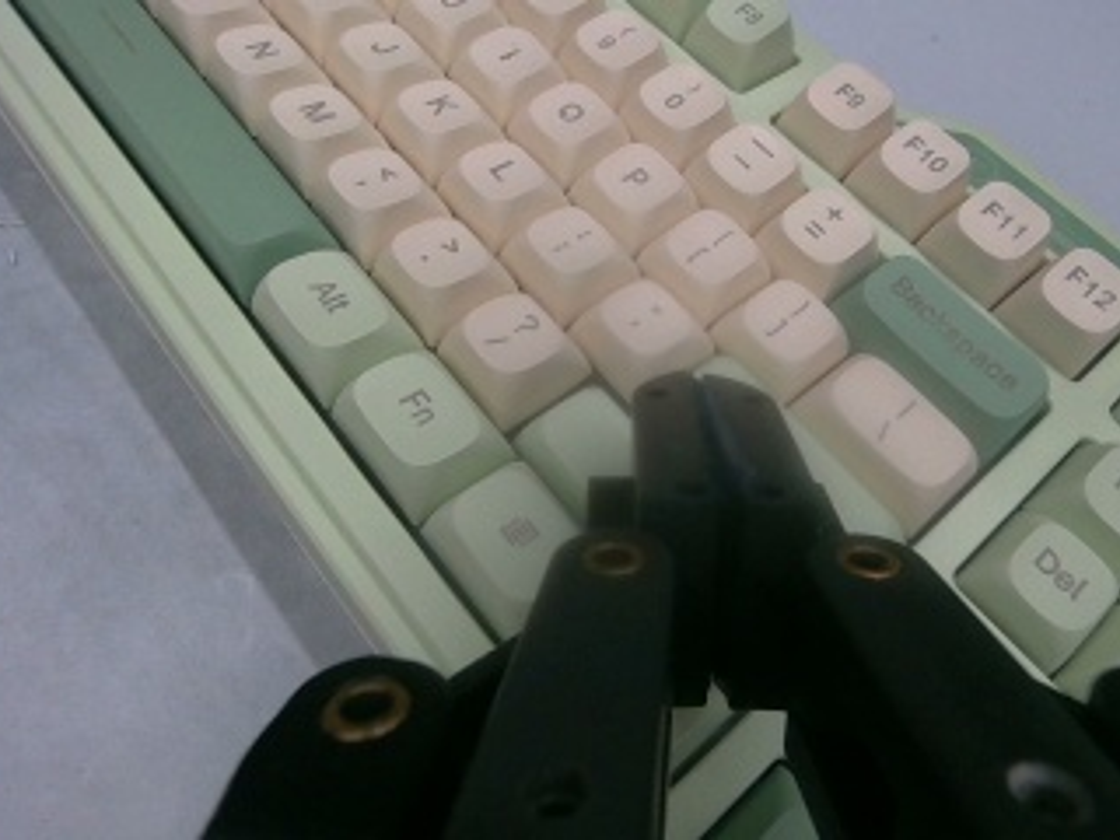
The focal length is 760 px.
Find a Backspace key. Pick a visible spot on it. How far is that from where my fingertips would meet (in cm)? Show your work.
Where the fingertips would meet: at (691, 464), depth ≈ 11.2 cm
Backspace key: at (953, 355), depth ≈ 12.3 cm
Ahead = object depth - fingertip depth = 12.3 - 11.2 = 1.1 cm
Right of the fingertips ≈ 4.3 cm
Down from the fingertips ≈ -1.7 cm
Straight-line distance = √(ahead² + right² + down²) = √(1.1² + 4.3² + (-1.7)²) = 4.8 cm
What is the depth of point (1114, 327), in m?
0.13
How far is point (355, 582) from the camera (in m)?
0.10
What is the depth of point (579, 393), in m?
0.11
